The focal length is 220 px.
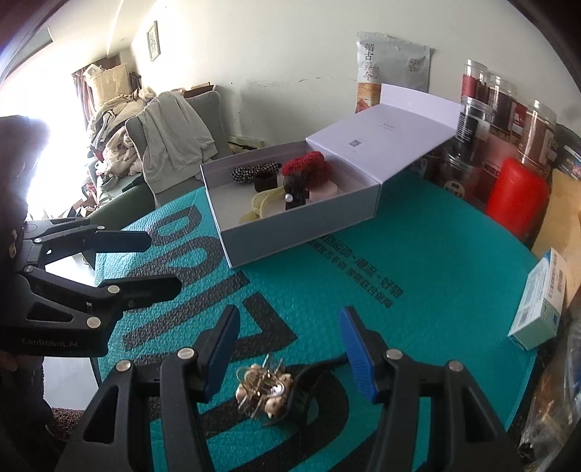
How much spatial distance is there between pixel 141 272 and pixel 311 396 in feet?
0.902

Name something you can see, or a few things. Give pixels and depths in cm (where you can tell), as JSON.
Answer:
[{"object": "grey garment", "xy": [174, 138], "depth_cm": 78.2}, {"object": "open white box", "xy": [301, 228], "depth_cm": 27.4}, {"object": "gold beaded hair ornament", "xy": [263, 394], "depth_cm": 14.7}, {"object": "small white carton", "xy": [541, 301]}]

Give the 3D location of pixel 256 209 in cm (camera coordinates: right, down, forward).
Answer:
(-4.6, -5.9, 31.7)

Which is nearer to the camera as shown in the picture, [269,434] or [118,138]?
[269,434]

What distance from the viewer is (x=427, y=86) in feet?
1.135

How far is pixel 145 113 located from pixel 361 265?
101.2 cm

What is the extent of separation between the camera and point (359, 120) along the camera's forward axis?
39.9cm

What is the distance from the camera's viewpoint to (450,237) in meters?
0.273

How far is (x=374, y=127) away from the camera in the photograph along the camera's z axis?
36.3 cm

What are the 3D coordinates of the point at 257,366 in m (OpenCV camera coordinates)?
(-0.025, 0.093, 0.161)

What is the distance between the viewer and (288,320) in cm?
21.6

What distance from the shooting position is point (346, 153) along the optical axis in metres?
0.346

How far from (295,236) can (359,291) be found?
103 mm

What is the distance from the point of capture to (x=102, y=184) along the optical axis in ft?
4.747

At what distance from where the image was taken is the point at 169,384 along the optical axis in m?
0.055

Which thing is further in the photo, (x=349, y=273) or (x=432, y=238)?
(x=432, y=238)

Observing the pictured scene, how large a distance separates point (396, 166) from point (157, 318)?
0.379 meters

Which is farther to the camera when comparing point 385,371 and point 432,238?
point 432,238
